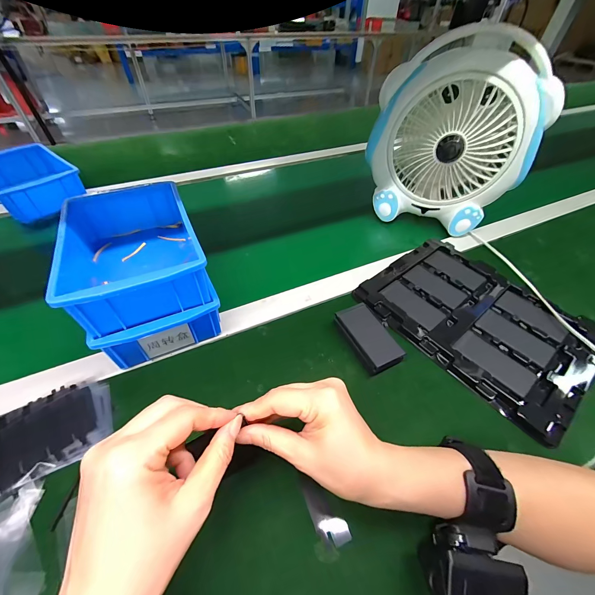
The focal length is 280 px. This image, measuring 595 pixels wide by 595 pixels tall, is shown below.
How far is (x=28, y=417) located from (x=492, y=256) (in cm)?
68.0

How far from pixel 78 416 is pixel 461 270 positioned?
545mm

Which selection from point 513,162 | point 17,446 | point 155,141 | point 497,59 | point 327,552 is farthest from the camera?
point 155,141

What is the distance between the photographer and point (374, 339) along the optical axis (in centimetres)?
34.4

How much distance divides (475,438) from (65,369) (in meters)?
0.446

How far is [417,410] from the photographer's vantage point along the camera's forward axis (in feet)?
1.024

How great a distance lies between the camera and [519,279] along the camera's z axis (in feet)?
1.476

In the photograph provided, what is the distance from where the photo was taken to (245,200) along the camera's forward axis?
2.334 feet

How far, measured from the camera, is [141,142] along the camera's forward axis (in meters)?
0.805

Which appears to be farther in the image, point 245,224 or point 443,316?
point 245,224

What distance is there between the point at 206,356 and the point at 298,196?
48.2 cm

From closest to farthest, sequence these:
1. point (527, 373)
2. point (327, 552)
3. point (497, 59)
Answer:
point (327, 552), point (527, 373), point (497, 59)

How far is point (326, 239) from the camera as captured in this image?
0.696 metres

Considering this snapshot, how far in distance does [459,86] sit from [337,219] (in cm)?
31.6

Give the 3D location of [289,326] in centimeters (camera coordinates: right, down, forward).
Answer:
(-1.1, 3.9, 38.5)

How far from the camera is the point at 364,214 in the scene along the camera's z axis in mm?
624

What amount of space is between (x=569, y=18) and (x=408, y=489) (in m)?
1.537

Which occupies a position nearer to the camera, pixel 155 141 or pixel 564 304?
pixel 564 304

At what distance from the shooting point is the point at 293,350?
360 millimetres

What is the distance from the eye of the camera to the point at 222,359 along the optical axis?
1.166 feet

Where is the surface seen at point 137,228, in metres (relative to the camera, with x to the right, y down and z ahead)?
(-0.229, -0.098, 0.405)

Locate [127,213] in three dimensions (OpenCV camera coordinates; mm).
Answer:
(-236, -117, 393)

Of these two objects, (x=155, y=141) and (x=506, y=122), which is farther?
(x=155, y=141)
